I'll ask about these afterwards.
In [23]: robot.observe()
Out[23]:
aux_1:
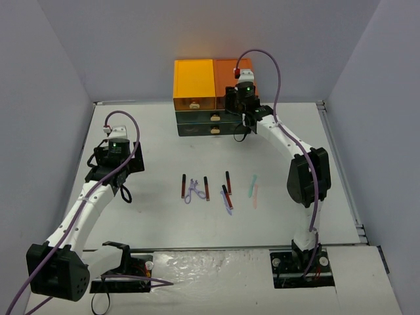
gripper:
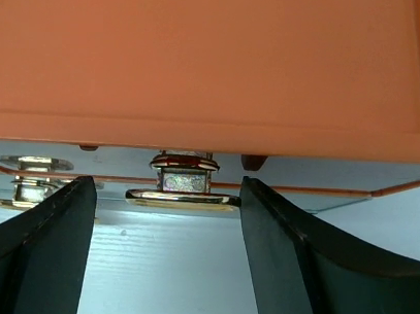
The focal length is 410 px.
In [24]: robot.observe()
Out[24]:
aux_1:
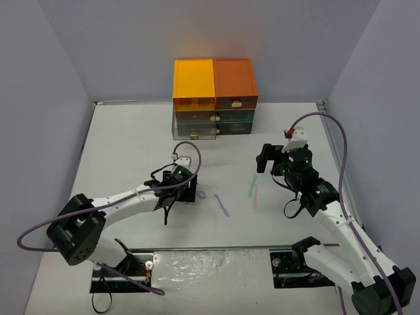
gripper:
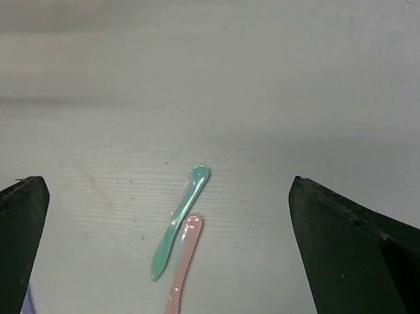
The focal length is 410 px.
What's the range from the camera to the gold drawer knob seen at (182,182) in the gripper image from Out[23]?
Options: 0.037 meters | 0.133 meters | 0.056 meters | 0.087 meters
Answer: 0.133 meters
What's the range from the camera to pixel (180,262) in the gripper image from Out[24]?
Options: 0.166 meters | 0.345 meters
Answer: 0.345 meters
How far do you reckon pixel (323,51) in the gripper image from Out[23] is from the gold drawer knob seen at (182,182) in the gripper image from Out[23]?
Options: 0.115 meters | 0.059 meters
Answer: 0.059 meters
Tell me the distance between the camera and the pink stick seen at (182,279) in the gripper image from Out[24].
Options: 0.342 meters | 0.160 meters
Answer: 0.342 meters
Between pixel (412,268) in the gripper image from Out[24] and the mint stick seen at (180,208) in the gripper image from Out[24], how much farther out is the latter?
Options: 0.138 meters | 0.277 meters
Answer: 0.277 meters
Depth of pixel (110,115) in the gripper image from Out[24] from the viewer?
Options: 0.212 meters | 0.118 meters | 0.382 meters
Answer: 0.382 meters
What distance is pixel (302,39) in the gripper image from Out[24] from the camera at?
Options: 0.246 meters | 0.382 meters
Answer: 0.382 meters
